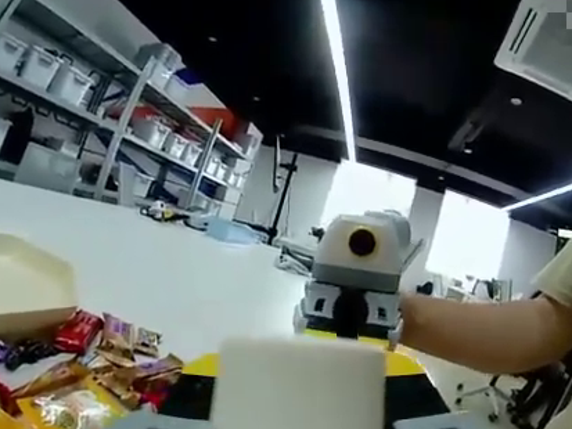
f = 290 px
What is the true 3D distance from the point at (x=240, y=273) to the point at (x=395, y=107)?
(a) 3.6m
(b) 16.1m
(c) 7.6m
(a)

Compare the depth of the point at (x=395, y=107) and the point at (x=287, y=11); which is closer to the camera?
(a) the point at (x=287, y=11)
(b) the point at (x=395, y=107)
(a)

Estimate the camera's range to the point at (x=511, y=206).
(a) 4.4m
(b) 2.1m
(a)

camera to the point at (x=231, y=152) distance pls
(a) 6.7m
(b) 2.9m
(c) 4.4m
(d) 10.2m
(c)

